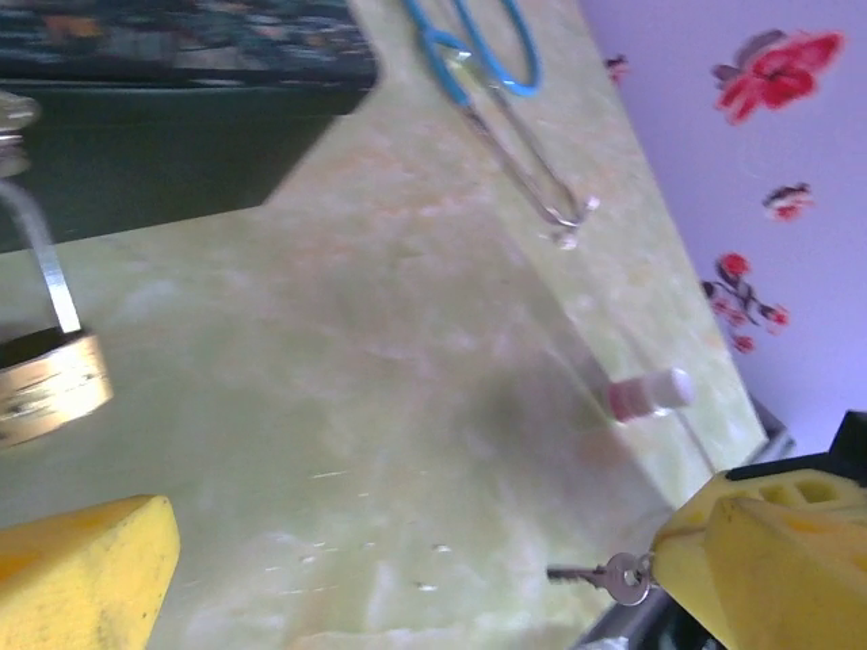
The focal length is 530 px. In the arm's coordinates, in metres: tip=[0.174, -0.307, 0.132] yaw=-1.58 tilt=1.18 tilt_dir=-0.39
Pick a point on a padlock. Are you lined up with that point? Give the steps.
Padlock: pixel (52, 369)
Going straight down, the gripper lands at: (199, 547)
Gap right in the picture ~ -0.057 m
Gap up in the picture ~ 0.037 m
Picture right, in the arm's axes = (cos(yaw), sin(yaw)) = (cos(-1.58), sin(-1.58)) = (-0.009, -1.000)
Picture up, in the arm's axes = (-sin(yaw), cos(yaw)) = (1.000, -0.009)
Move = gap right * picture right + gap up * picture up = -0.057 * (-0.009, -1.000) + 0.037 * (1.000, -0.009) = (0.038, 0.057) m
New position = tip + move = (0.174, -0.307) + (0.038, 0.057) = (0.212, -0.250) m
Length of the move = sqrt(0.038**2 + 0.057**2) = 0.069 m
Lined up (within 0.02 m)? 0.069 >= 0.02, so no
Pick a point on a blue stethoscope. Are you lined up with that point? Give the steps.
Blue stethoscope: pixel (571, 213)
Going straight down, the gripper lands at: (199, 547)
Gap right in the picture ~ 0.230 m
Gap up in the picture ~ 0.271 m
Picture right, in the arm's axes = (cos(yaw), sin(yaw)) = (cos(-1.58), sin(-1.58)) = (-0.009, -1.000)
Picture up, in the arm's axes = (-sin(yaw), cos(yaw)) = (1.000, -0.009)
Move = gap right * picture right + gap up * picture up = 0.230 * (-0.009, -1.000) + 0.271 * (1.000, -0.009) = (0.269, -0.232) m
New position = tip + move = (0.174, -0.307) + (0.269, -0.232) = (0.443, -0.539) m
Length of the move = sqrt(0.269**2 + (-0.232)**2) = 0.355 m
Lined up (within 0.02 m)? 0.355 >= 0.02, so no
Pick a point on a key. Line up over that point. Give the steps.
Key: pixel (625, 576)
Going straight down, the gripper lands at: (199, 547)
Gap right in the picture ~ 0.119 m
Gap up in the picture ~ -0.005 m
Picture right, in the arm's axes = (cos(yaw), sin(yaw)) = (cos(-1.58), sin(-1.58)) = (-0.009, -1.000)
Picture up, in the arm's axes = (-sin(yaw), cos(yaw)) = (1.000, -0.009)
Move = gap right * picture right + gap up * picture up = 0.119 * (-0.009, -1.000) + (-0.005) * (1.000, -0.009) = (-0.006, -0.119) m
New position = tip + move = (0.174, -0.307) + (-0.006, -0.119) = (0.168, -0.426) m
Length of the move = sqrt((-0.006)**2 + (-0.119)**2) = 0.119 m
Lined up already (within 0.02 m)? 0.119 >= 0.02, so no
